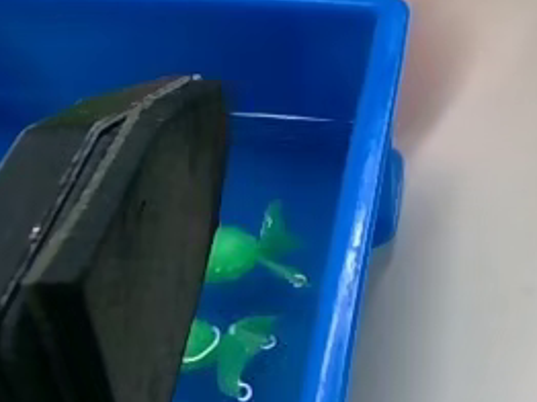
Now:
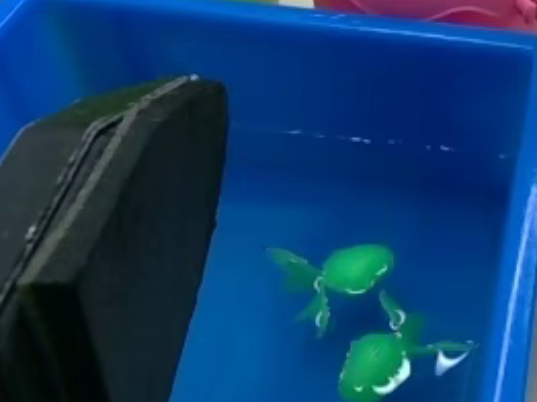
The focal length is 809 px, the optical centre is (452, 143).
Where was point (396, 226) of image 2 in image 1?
[258, 195]
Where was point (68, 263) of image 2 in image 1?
on the gripper
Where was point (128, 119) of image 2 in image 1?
on the gripper
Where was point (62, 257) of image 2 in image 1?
on the gripper
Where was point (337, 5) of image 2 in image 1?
out of view
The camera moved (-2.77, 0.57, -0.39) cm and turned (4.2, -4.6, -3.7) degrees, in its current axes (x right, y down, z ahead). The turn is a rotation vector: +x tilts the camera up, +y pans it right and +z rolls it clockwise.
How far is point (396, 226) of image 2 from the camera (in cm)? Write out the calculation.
Match in image 1: (258, 195)
Lens distortion: small
Corrected for the turn = (258, 195) rotated by (-4.2, 4.6, 3.7) degrees = (320, 243)
Shift in x = 320 - 396 = -76 px
Pixels from centre = 320 - 452 = -132 px
Depth = (focal length * move right - pixels from centre * move ahead) / shift = (809 * (-2.77) - (-132) * (-0.39)) / (-76) = (-2240.93 - 51.48) / (-76) = -2292.41 / (-76) = 30.2 cm
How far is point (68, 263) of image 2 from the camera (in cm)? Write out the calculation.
Match in image 1: it moves with the camera, so can't triangulate
Depth: about 5.9 cm
